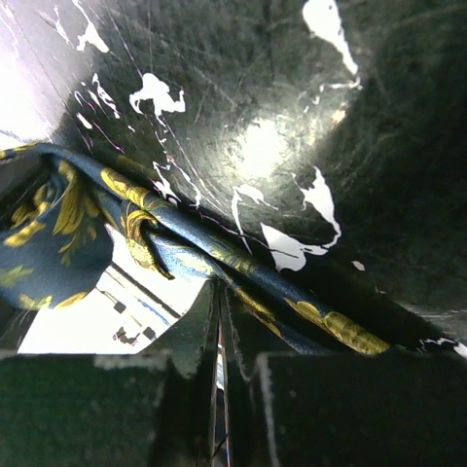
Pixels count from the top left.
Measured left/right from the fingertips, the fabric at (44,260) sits 6.6 cm left.
